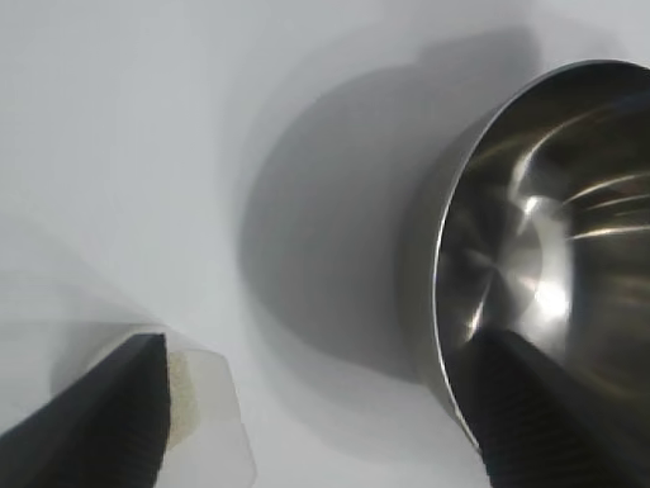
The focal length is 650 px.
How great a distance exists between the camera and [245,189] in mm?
341

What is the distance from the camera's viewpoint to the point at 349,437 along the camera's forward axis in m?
0.367

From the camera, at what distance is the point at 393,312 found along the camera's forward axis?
376mm

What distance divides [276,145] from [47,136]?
0.366ft

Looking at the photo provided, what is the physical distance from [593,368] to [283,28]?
0.256 m

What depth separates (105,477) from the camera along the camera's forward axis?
0.093 meters

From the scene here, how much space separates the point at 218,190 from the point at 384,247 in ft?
0.331

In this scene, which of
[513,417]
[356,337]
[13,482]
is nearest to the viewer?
[13,482]

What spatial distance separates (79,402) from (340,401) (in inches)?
11.10

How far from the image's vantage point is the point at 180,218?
327 mm

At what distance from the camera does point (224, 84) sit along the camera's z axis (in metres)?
0.337

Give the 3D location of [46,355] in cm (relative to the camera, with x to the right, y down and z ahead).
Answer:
(-12.8, 5.1, 30.4)

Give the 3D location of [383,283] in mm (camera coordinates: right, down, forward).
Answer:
(33, 22, 373)

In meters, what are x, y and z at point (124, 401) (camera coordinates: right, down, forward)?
(-0.030, 0.023, 0.099)

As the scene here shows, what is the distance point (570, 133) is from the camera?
0.345 m

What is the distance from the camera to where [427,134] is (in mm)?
382

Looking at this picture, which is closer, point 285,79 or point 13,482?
point 13,482

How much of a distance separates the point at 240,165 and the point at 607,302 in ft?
0.727

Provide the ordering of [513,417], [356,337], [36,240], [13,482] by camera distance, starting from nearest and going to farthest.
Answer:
[13,482] → [513,417] → [36,240] → [356,337]

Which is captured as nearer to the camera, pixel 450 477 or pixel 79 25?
pixel 79 25

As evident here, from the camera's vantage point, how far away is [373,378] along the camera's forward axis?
1.222ft

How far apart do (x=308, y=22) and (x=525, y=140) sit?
134mm

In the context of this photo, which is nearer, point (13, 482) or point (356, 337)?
point (13, 482)
